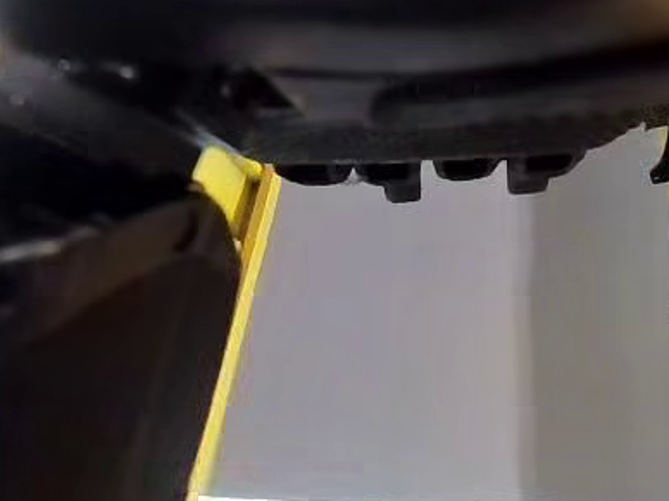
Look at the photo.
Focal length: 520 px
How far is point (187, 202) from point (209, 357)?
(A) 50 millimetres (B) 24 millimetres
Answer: B
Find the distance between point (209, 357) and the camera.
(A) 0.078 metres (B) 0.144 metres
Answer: A
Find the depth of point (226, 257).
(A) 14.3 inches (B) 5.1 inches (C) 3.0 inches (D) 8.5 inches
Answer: C
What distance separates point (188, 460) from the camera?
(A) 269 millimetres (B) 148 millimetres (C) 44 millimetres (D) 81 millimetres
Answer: D
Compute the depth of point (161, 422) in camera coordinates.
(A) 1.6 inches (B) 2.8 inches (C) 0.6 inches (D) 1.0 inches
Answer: B
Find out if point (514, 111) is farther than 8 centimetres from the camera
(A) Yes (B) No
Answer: B
